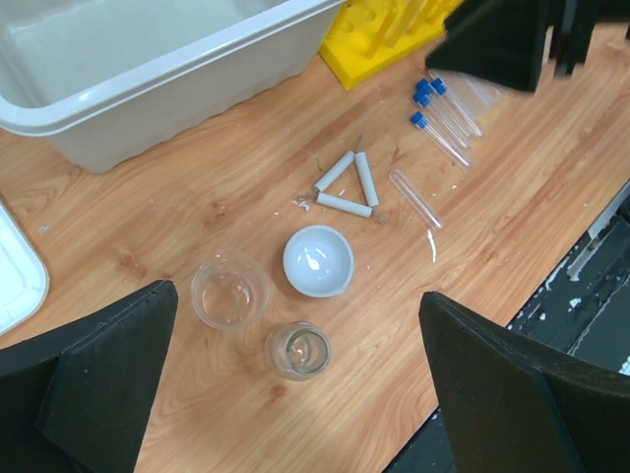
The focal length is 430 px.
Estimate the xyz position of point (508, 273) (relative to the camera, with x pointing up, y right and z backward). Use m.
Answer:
(-0.039, 0.201, -0.451)

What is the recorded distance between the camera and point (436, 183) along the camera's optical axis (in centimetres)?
45.5

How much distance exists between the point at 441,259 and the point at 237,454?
264mm

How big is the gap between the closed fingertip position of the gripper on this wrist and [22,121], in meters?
0.20

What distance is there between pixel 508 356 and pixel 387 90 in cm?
42.3

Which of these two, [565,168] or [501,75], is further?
[565,168]

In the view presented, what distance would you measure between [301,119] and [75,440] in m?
0.39

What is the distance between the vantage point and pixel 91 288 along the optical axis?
0.35m

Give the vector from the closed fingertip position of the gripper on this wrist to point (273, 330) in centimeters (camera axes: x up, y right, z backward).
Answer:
(-6.4, -3.1, -23.1)

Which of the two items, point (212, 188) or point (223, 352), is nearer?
point (223, 352)

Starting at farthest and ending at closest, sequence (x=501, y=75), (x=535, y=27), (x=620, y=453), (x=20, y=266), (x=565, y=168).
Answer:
(x=565, y=168)
(x=20, y=266)
(x=501, y=75)
(x=535, y=27)
(x=620, y=453)

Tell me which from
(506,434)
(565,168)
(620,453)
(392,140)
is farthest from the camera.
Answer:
(565,168)

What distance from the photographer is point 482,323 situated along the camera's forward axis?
4.29 inches

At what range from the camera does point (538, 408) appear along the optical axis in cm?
7.6

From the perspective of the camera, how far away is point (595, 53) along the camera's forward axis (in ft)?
1.82

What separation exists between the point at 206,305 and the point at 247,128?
0.18 m

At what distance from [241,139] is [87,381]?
35.3 centimetres

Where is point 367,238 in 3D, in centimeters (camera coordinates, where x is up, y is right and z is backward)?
(-0.3, 5.1, -42.2)

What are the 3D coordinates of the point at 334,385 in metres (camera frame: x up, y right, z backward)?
(-0.134, 0.017, -0.382)

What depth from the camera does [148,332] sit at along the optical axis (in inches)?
4.79

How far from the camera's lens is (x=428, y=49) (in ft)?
1.62

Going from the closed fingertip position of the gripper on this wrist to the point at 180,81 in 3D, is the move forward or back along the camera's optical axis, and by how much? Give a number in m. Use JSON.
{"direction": "forward", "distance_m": 0.142}

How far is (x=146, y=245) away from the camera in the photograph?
37.1 cm

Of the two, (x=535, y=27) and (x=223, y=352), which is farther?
(x=223, y=352)

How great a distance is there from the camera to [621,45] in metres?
0.57

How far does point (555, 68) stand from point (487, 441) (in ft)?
0.83

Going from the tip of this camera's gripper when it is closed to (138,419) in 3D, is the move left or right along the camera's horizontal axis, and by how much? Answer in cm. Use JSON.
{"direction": "left", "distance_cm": 4.3}
